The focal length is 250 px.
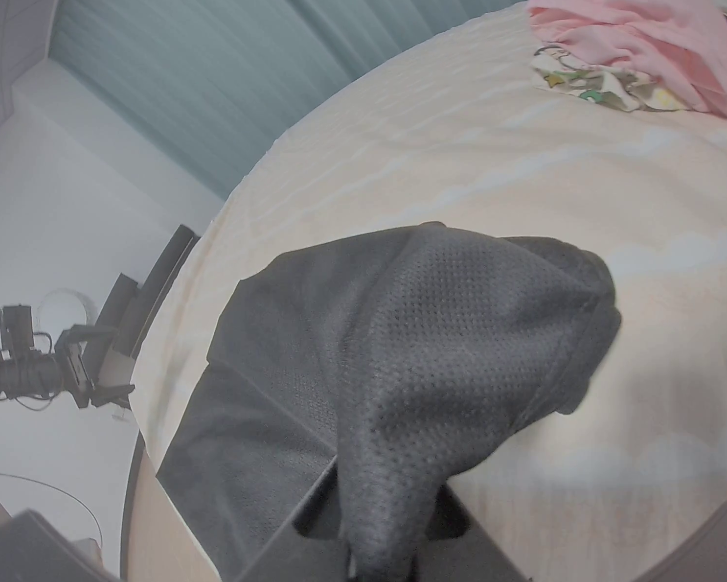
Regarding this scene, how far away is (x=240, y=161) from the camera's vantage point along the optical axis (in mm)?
1865

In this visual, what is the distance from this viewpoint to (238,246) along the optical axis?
0.440 meters

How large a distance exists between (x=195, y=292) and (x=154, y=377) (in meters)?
0.200

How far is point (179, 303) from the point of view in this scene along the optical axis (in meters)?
0.556

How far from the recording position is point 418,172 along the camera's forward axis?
19.6cm

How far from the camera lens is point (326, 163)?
36.7 cm

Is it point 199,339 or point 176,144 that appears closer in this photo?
point 199,339

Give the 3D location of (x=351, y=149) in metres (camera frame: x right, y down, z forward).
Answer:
(-0.018, -0.198, 0.333)

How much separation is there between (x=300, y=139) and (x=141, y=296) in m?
1.868

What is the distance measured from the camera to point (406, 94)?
352 mm

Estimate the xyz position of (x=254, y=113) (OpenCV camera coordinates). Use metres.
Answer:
(-0.747, -1.221, 1.478)

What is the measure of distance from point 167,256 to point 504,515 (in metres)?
2.496

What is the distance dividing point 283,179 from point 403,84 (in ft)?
0.997

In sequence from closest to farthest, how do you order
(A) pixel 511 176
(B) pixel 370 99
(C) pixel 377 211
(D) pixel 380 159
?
1. (A) pixel 511 176
2. (C) pixel 377 211
3. (D) pixel 380 159
4. (B) pixel 370 99

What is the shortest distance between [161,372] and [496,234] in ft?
1.854

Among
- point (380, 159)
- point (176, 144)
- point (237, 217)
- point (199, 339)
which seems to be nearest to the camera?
point (380, 159)

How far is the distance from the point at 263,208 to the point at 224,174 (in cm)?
205.1

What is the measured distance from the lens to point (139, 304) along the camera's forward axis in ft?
5.253

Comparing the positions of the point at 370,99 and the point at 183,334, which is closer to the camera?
the point at 183,334

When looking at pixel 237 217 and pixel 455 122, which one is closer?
pixel 455 122

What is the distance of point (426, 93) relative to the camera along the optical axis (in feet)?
0.992

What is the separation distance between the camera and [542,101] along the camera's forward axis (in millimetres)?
153

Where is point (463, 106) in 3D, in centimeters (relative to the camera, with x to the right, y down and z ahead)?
(10.0, -19.1, 21.9)
